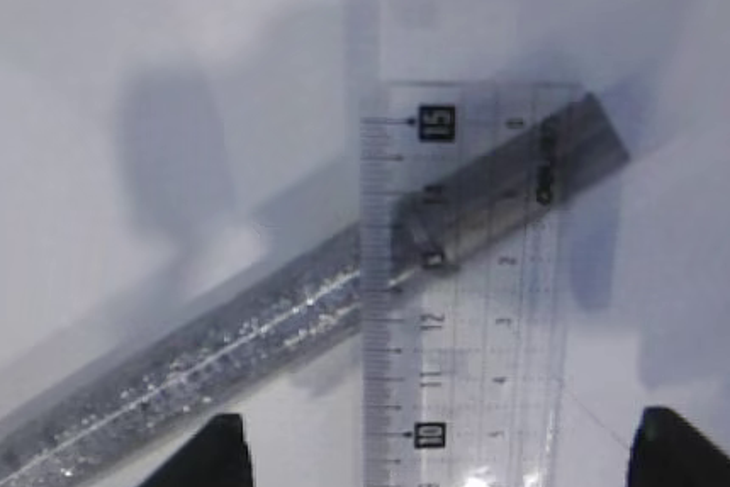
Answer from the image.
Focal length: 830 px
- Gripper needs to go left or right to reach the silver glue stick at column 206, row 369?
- Left
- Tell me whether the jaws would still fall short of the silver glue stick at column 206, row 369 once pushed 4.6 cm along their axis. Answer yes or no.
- No
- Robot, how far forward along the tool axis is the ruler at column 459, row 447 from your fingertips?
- 0.9 in
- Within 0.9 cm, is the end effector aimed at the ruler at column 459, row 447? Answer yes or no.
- No
